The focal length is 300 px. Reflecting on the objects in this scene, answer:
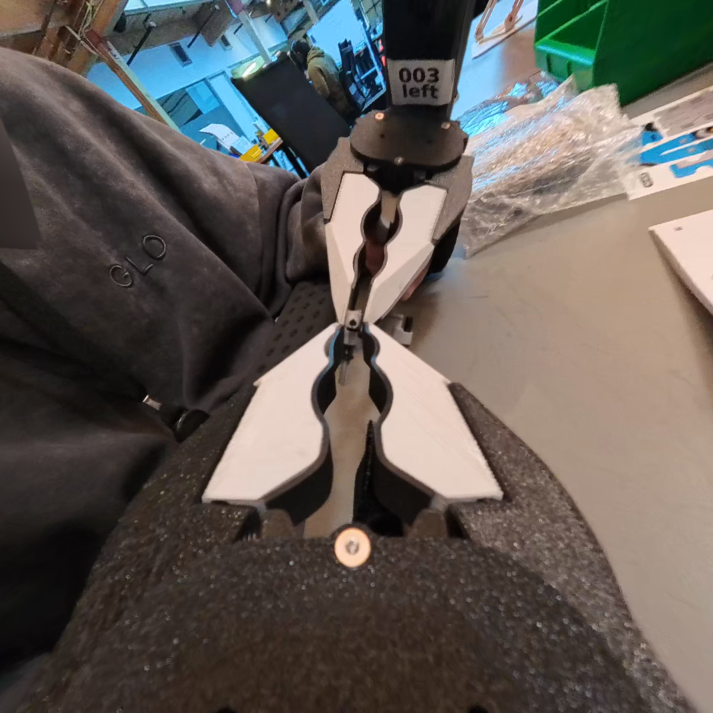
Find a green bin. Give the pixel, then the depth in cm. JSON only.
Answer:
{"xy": [636, 46], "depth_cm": 26.2}

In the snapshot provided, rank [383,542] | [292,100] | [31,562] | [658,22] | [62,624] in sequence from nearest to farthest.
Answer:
[383,542] < [31,562] < [62,624] < [658,22] < [292,100]

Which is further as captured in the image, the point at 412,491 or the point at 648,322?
the point at 648,322

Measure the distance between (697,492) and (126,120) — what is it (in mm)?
468

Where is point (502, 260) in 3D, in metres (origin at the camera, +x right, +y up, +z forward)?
(0.123, 0.081, 0.253)

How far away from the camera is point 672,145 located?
233 mm

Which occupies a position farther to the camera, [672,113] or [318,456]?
[672,113]

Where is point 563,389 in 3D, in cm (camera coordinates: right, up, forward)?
(11.3, -1.8, 16.3)

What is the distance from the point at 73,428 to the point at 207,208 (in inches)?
9.52

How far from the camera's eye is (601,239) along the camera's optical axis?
21.3cm

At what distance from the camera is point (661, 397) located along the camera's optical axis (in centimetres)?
13.9

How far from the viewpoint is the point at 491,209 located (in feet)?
0.846

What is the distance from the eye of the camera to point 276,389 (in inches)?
3.65

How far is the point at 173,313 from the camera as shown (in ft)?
0.998

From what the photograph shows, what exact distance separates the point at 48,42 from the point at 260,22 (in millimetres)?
2990

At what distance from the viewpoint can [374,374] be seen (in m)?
0.104

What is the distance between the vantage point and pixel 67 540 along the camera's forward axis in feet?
0.673

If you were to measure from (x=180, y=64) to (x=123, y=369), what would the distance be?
280.16 inches
